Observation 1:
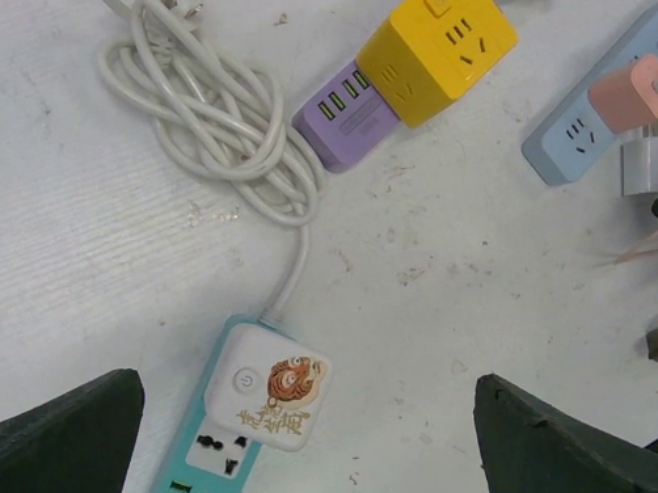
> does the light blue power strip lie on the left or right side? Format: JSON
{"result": "right"}
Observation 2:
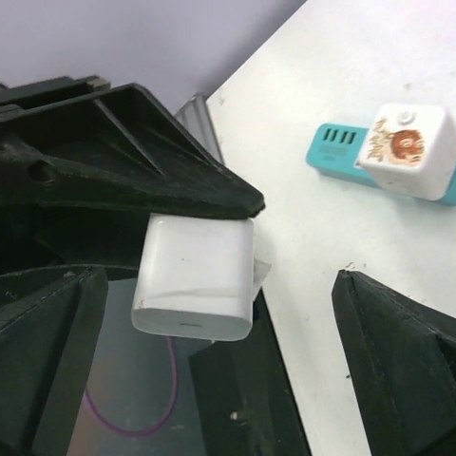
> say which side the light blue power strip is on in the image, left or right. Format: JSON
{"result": "right"}
